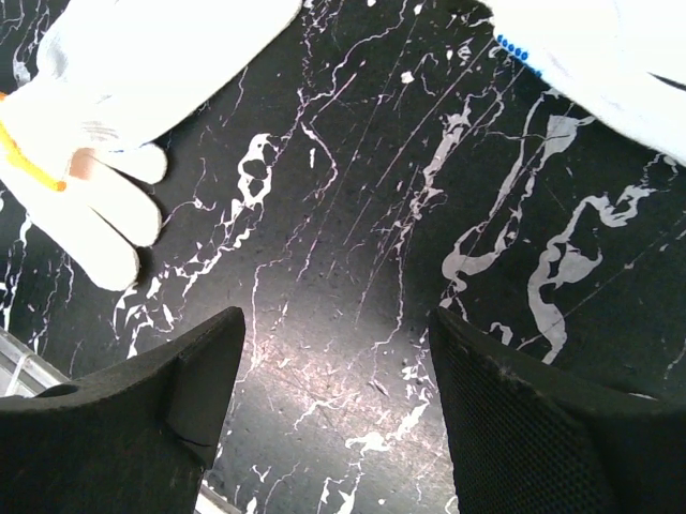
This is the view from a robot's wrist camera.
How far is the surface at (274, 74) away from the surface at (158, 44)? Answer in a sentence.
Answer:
My estimate is 85 mm.
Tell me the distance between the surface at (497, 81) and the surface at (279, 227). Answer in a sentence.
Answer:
That's roughly 135 mm.
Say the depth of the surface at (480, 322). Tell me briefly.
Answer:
Close to 201 mm.
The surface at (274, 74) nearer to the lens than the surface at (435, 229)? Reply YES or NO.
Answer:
NO
